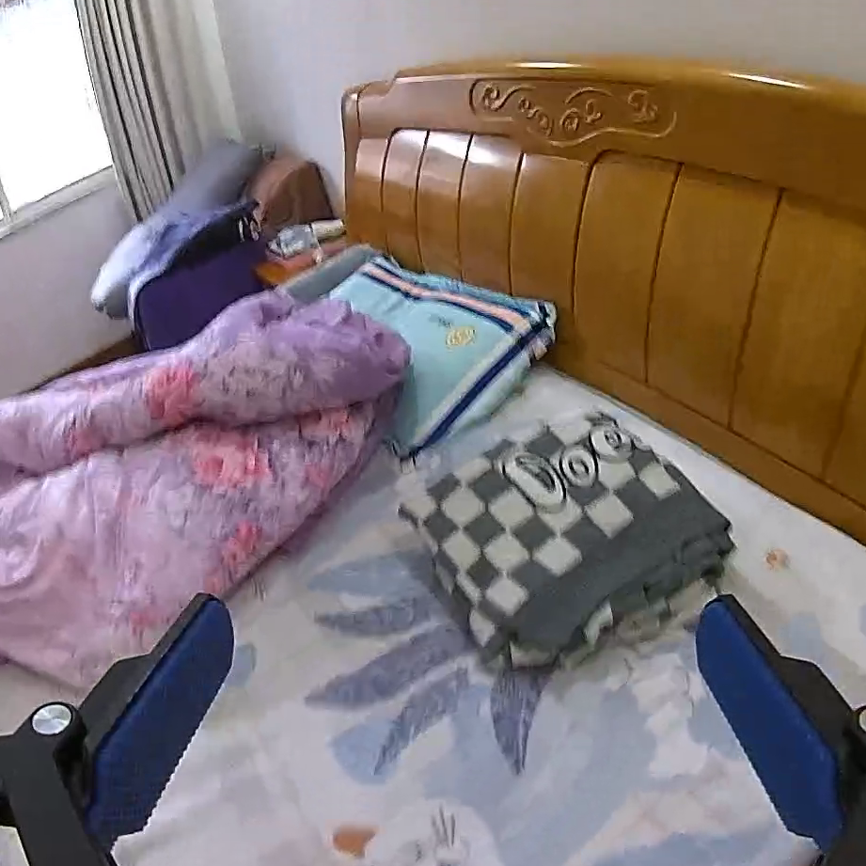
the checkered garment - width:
337 millimetres.
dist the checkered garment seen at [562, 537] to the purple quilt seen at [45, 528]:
813 millimetres.
